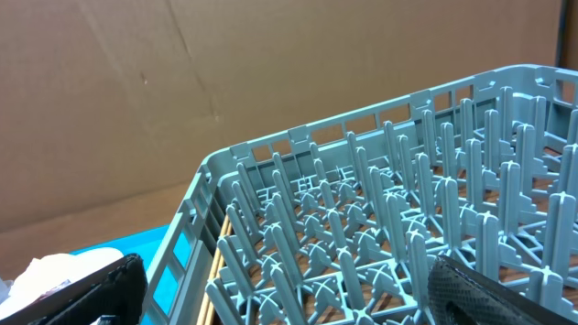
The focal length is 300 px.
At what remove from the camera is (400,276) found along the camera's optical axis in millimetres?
284

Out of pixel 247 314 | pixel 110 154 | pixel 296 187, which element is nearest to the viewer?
pixel 247 314

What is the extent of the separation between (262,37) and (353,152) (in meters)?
0.282

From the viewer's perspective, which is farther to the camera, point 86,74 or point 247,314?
point 86,74

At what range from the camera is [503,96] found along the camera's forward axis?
413 millimetres

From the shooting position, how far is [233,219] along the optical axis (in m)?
0.331

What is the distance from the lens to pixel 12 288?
43.0 centimetres

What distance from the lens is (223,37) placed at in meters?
0.537

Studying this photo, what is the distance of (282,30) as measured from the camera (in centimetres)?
53.6

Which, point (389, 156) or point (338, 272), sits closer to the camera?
point (338, 272)

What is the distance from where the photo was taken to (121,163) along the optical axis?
63.0 centimetres

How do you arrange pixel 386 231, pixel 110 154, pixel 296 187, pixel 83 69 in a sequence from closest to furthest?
pixel 386 231, pixel 296 187, pixel 83 69, pixel 110 154

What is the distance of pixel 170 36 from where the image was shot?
53.2cm

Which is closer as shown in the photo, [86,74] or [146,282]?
[146,282]

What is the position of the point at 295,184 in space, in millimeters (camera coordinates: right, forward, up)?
(10, 477, -35)

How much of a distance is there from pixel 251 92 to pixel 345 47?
196 mm

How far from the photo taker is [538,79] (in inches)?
15.64

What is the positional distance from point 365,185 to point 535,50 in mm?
479

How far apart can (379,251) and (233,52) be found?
0.429 meters

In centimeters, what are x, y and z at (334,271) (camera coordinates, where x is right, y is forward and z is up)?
(4.8, 31.5, -11.5)

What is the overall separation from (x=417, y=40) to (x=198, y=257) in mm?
524

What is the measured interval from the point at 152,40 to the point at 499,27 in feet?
2.091

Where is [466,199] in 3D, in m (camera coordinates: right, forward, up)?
(0.203, 0.339, -0.042)
